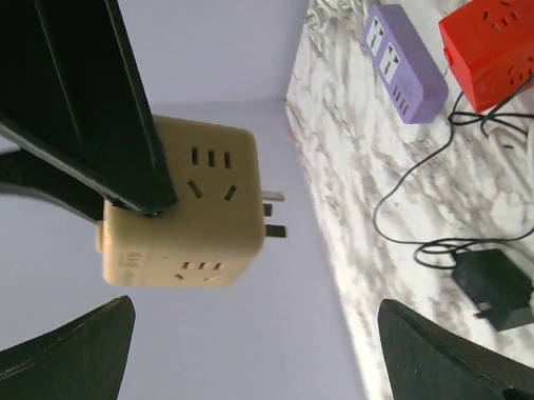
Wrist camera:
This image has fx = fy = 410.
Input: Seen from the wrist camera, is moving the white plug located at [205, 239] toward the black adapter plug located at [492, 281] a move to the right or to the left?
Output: Right.
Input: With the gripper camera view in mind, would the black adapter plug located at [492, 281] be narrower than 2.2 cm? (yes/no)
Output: No.
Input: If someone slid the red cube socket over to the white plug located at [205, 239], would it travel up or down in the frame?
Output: Down.
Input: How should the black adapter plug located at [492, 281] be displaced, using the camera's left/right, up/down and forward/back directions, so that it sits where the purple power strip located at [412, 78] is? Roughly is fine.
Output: 4 cm to the left, 21 cm up, 8 cm forward.
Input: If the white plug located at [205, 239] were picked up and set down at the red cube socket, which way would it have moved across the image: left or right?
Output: Right.
